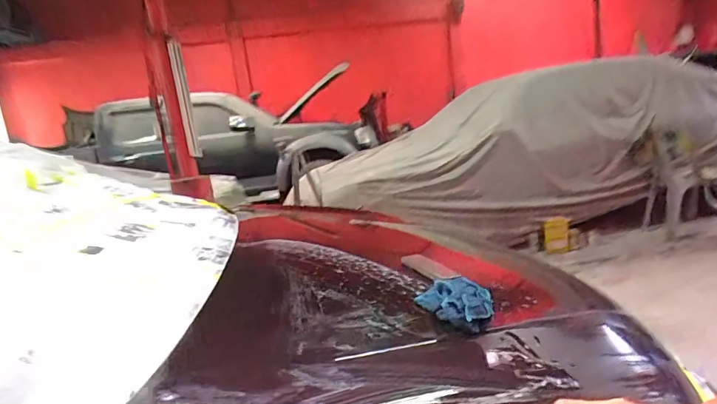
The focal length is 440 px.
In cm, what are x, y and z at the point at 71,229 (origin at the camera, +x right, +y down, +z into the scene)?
(-55.4, 5.2, 84.2)

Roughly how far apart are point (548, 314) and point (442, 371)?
0.284 metres

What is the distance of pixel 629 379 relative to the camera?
0.569m

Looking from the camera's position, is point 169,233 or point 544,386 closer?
point 544,386

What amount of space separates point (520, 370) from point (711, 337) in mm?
2326

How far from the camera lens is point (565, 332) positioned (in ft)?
2.156

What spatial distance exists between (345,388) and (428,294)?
0.790 ft

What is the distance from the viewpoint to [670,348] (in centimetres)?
210.3

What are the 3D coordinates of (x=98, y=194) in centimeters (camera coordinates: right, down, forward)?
(-70.4, -2.1, 118.1)

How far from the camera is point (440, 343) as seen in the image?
577 millimetres

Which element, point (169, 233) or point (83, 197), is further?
point (83, 197)

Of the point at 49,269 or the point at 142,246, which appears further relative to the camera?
the point at 142,246

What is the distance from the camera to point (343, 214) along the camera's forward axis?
5.275ft

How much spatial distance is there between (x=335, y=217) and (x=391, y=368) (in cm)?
111.5

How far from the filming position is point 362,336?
56.8cm

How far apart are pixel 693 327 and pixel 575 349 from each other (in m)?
2.190

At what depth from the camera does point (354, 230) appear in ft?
5.431

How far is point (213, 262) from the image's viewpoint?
83.9 cm

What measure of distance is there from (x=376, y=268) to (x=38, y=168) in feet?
3.525

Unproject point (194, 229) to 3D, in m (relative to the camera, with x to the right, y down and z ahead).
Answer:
(-0.390, 0.066, 1.039)

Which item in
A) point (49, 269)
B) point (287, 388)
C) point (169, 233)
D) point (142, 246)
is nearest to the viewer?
point (287, 388)

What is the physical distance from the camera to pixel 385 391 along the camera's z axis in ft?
1.546

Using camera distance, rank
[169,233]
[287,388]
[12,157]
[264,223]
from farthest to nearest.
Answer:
[264,223] > [12,157] > [169,233] > [287,388]
